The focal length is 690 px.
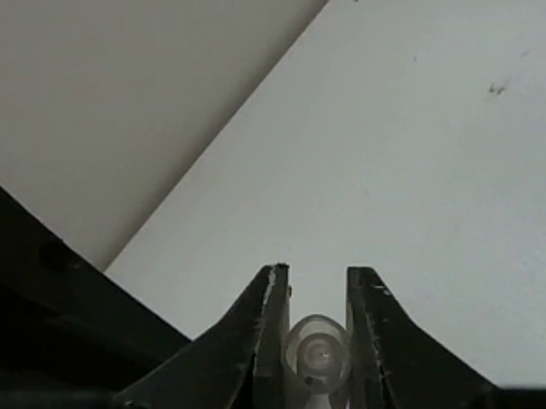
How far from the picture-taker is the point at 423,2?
0.633m

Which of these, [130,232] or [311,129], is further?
[130,232]

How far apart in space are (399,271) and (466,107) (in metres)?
0.143

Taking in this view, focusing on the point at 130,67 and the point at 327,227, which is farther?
the point at 130,67

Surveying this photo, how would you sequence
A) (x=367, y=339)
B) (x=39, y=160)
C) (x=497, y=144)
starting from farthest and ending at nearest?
1. (x=39, y=160)
2. (x=497, y=144)
3. (x=367, y=339)

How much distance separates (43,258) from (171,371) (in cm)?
8.5

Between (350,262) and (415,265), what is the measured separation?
5.7 cm

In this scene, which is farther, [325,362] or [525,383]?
[525,383]

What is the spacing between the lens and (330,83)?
657 mm

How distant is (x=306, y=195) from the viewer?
585 mm

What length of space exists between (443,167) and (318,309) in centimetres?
13.8

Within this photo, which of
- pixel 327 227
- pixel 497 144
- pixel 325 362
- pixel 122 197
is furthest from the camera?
pixel 122 197

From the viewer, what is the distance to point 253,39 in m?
0.748

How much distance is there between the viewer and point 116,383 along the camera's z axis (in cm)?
16.8

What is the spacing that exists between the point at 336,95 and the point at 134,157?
0.226 meters

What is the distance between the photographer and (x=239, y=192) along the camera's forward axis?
2.133 feet

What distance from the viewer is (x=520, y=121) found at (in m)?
0.479

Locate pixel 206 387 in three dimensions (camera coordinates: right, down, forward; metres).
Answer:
(-0.008, 0.022, 0.084)

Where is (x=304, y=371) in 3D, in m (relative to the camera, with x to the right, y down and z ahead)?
(0.006, 0.032, 0.132)

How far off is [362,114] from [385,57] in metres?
0.068

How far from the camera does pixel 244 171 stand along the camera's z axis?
26.11 inches

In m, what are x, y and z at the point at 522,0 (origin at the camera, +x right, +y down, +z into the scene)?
(0.204, -0.167, 0.548)

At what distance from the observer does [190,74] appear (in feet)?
2.379
